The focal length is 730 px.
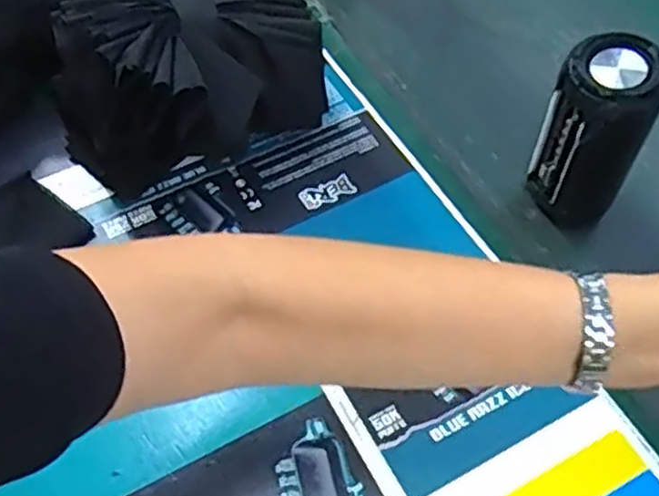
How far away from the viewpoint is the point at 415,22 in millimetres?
682

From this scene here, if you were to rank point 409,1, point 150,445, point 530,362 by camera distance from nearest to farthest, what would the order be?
point 530,362
point 150,445
point 409,1

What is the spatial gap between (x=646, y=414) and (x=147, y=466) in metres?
0.311

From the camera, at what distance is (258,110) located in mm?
503

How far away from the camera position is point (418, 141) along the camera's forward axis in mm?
576

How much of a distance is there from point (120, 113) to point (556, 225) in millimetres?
325

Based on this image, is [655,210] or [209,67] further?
[655,210]

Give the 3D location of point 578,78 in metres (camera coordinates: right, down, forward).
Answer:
(0.153, -0.105, 0.453)

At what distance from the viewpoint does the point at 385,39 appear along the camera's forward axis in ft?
2.202

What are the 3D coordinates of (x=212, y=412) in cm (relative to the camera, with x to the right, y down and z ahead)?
(-7.5, 10.3, 46.5)

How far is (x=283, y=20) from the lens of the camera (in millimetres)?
496

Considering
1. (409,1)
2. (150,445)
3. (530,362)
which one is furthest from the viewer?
(409,1)

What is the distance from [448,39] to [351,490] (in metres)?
0.417

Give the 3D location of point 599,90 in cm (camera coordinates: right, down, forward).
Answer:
(16.2, -9.6, 44.6)

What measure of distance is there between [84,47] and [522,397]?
1.204 ft

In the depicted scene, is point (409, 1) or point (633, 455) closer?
point (633, 455)

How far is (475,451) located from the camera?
1.498ft

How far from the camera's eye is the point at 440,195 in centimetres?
54.5

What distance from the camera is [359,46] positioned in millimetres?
653

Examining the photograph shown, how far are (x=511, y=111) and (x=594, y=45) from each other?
0.168 m

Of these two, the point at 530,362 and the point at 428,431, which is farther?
the point at 428,431

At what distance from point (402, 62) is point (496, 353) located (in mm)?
366

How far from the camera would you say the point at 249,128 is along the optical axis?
512 millimetres
